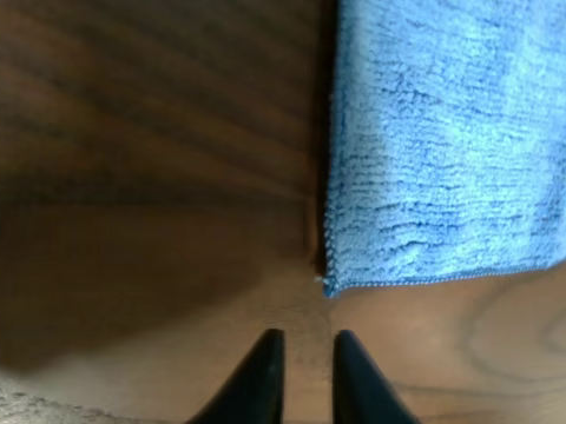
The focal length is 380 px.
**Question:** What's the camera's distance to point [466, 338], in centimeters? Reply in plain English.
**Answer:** From where the picture was taken, point [466, 338] is about 18.7 cm away.

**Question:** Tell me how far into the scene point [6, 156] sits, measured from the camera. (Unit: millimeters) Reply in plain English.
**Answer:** Point [6, 156] sits 76 mm from the camera.

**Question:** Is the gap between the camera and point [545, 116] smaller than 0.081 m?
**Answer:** Nope.

